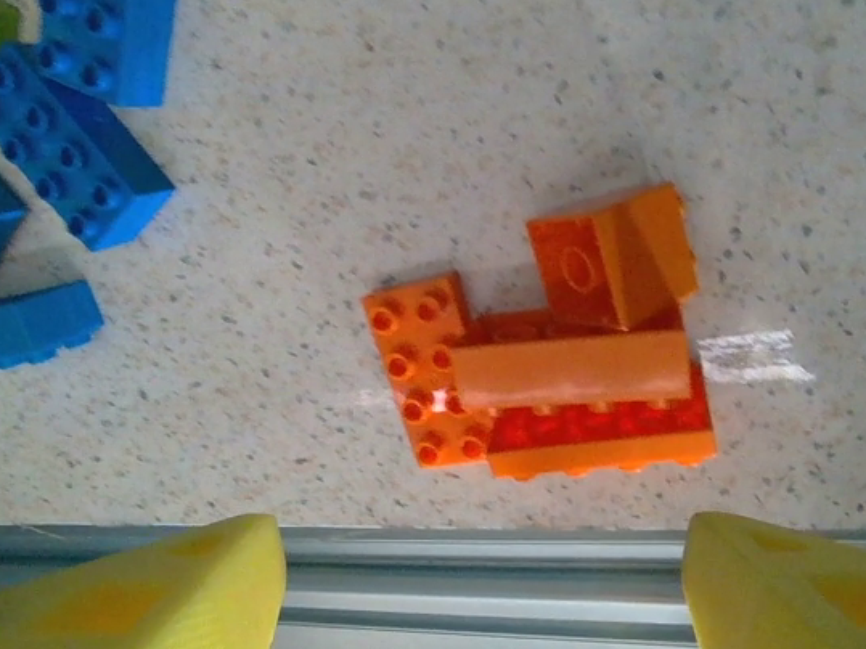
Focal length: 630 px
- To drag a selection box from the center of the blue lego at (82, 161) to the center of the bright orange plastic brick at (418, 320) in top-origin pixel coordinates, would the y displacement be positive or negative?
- positive
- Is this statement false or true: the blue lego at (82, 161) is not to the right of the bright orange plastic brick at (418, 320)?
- true
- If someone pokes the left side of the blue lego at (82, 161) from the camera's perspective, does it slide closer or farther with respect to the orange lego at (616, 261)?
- closer
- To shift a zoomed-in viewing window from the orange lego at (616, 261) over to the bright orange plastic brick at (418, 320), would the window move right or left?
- left
